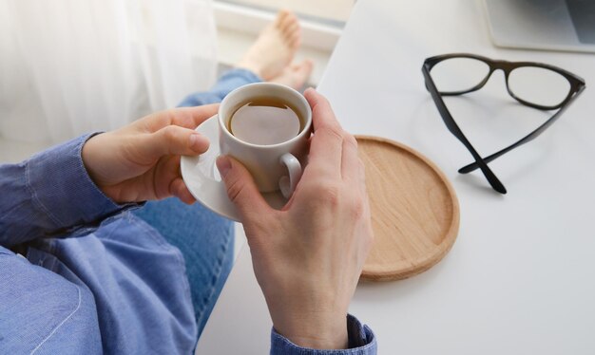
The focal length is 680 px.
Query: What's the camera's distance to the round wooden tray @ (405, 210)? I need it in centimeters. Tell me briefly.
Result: From the lens, the round wooden tray @ (405, 210) is about 53.2 cm away.
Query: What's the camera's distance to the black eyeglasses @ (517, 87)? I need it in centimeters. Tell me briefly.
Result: From the lens, the black eyeglasses @ (517, 87) is about 62.7 cm away.
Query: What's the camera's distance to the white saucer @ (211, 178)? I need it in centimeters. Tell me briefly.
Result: From the lens, the white saucer @ (211, 178) is about 49.4 cm away.
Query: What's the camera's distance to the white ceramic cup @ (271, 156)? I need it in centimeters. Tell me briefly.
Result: From the lens, the white ceramic cup @ (271, 156) is about 46.0 cm away.
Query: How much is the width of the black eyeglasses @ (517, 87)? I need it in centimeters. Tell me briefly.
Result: The span of the black eyeglasses @ (517, 87) from edge to edge is 13.9 cm.
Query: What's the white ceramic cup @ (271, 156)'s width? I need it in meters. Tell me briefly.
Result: The width of the white ceramic cup @ (271, 156) is 0.065 m.
